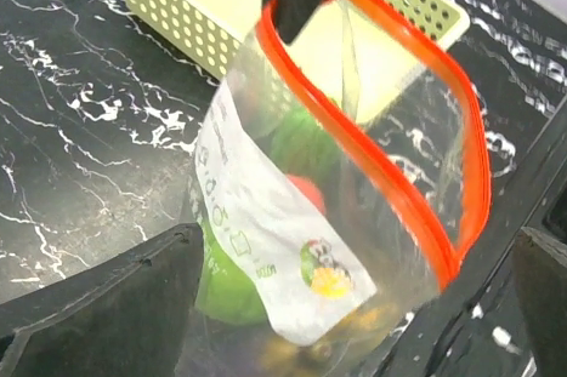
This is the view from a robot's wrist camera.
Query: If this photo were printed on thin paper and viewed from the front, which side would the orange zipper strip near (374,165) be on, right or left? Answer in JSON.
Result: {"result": "right"}
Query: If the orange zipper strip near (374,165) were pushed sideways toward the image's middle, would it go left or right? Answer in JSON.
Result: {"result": "left"}
